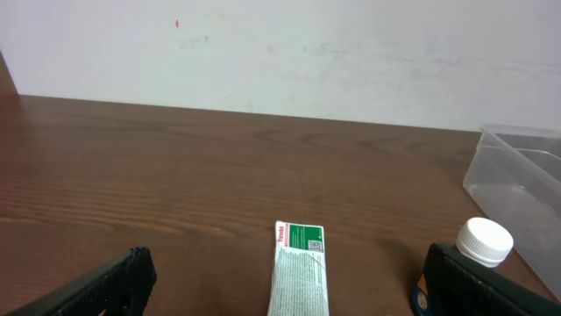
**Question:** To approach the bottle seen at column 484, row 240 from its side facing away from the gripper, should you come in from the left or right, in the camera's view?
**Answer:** right

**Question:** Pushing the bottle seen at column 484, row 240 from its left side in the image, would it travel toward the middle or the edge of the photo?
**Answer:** the edge

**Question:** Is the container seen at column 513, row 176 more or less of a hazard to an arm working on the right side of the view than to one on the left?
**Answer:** more

